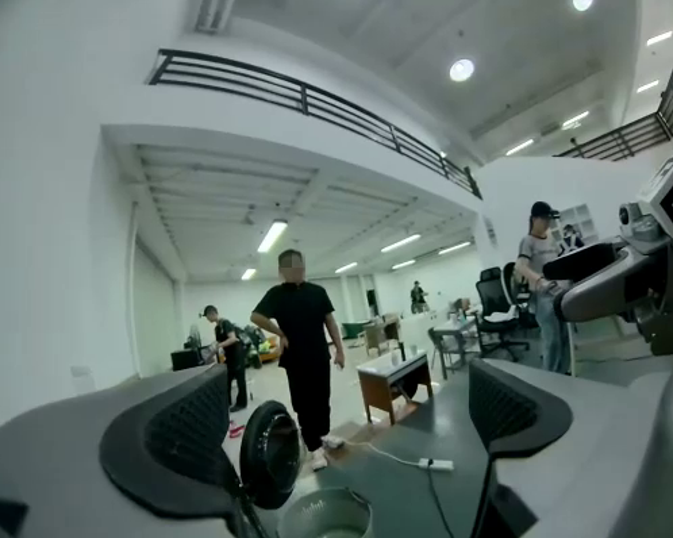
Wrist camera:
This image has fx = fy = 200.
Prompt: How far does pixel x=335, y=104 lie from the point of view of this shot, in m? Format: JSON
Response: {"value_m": 2.21}

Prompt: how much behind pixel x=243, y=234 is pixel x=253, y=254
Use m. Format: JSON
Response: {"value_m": 1.04}

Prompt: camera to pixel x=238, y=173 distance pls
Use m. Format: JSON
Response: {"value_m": 2.04}

